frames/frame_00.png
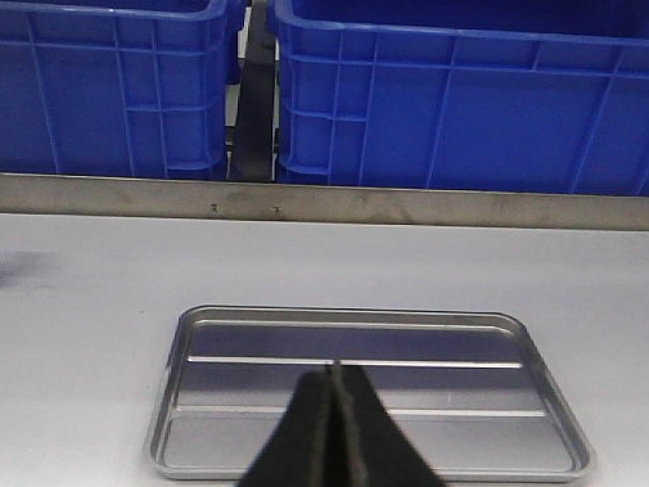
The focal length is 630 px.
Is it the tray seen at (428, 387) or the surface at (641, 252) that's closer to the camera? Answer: tray seen at (428, 387)
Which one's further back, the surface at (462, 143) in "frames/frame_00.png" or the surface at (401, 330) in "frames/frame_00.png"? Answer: surface at (462, 143) in "frames/frame_00.png"
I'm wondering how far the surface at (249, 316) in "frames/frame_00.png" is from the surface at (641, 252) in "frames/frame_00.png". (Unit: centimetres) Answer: 36.7
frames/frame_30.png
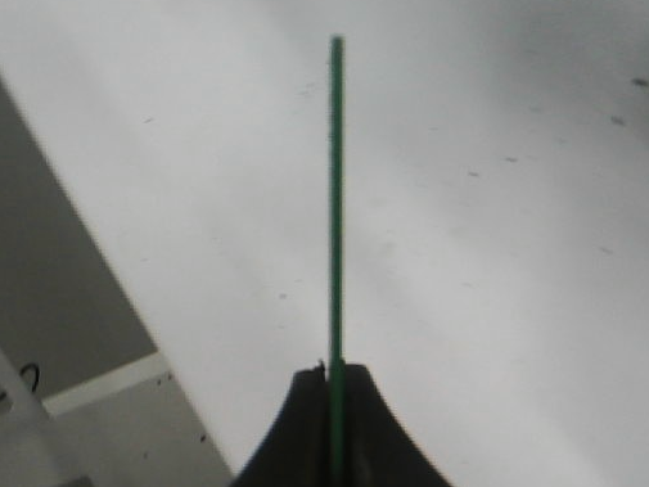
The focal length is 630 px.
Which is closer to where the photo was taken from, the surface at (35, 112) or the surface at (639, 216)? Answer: surface at (639, 216)
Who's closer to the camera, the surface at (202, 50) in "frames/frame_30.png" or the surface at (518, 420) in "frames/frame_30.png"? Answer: surface at (518, 420) in "frames/frame_30.png"
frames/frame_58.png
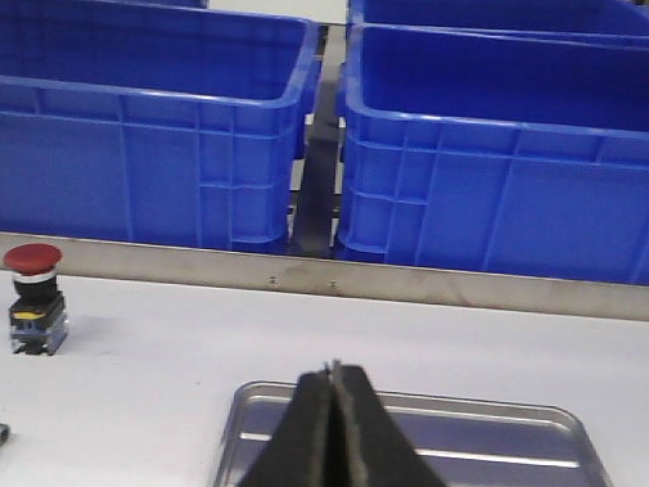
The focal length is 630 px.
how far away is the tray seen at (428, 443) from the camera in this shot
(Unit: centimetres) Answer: 41.5
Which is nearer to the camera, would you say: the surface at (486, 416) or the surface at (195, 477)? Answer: surface at (195, 477)
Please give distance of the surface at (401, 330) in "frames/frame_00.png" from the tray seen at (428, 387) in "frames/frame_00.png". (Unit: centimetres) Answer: 5.8
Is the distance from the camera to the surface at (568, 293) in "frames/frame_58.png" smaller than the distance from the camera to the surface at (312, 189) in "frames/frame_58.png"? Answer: yes
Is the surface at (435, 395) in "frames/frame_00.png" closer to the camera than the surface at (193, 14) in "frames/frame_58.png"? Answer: yes
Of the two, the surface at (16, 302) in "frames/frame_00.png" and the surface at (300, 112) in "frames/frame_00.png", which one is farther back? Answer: surface at (300, 112) in "frames/frame_00.png"
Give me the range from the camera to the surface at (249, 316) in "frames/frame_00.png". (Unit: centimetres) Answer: 44.1
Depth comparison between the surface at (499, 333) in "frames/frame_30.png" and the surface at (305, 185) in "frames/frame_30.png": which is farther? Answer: surface at (305, 185) in "frames/frame_30.png"
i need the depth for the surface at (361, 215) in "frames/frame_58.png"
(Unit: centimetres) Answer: 57.4
